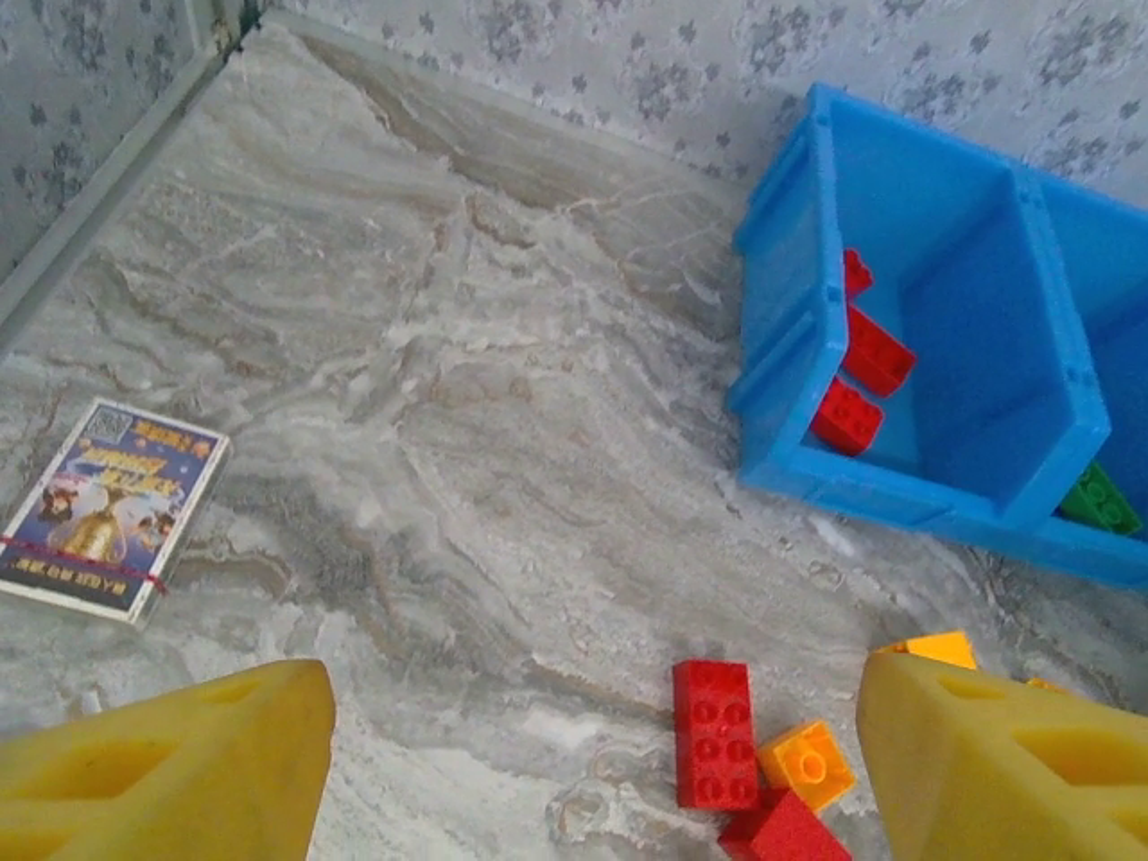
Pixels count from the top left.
Question: Treated as a south-up map, would the red lego @ (713, 732) lie to the north of the small printed card @ (110, 510)? Return JSON.
Answer: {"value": "yes"}

Question: To push the small printed card @ (110, 510) off the farther of the photo's left and right edges, which side of it do I poke, right or left? Return JSON.
Answer: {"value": "left"}

Question: Would the claim 'the small printed card @ (110, 510) sits to the left of the red lego @ (713, 732) from the camera's view' be accurate? Return JSON.
Answer: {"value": "yes"}

Question: Taking image rows numbered from the top, is the row of the small printed card @ (110, 510) minus the row of the red lego @ (713, 732) positive or negative? Return JSON.
Answer: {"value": "negative"}

